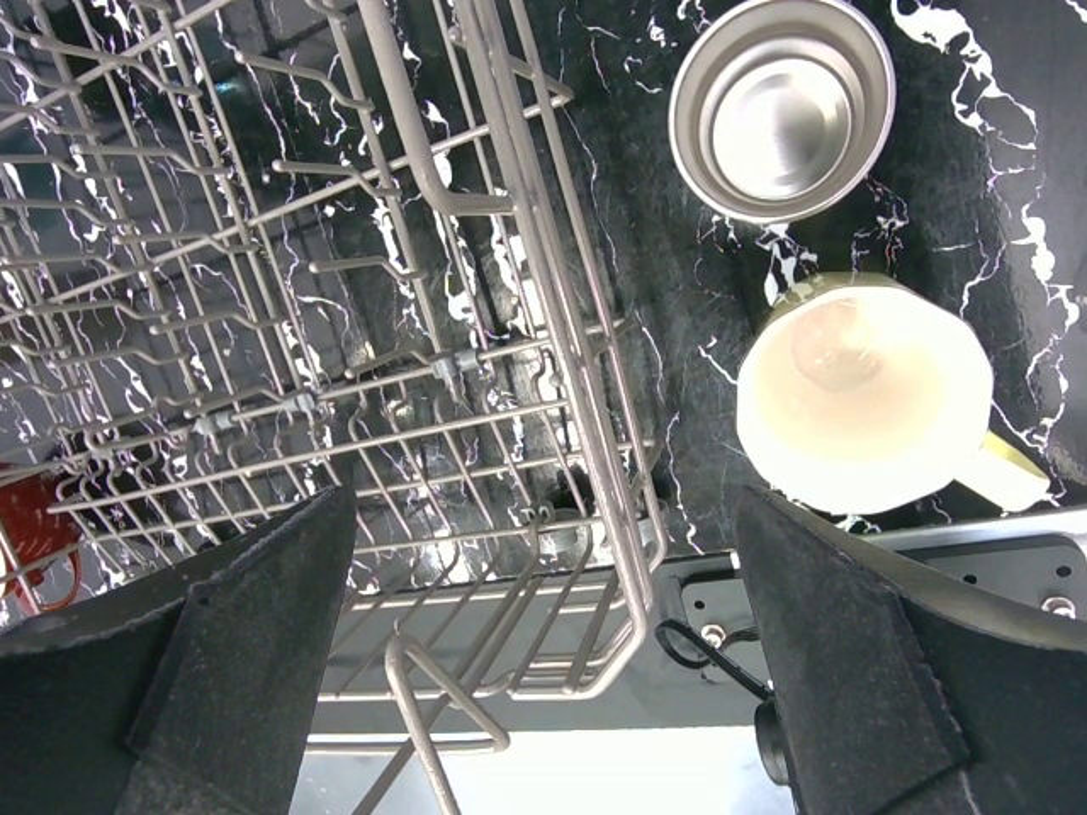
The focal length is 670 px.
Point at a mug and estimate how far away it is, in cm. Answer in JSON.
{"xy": [861, 382], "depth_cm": 32.3}
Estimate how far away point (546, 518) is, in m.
0.417
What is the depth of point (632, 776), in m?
0.458
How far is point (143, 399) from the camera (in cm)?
50.6
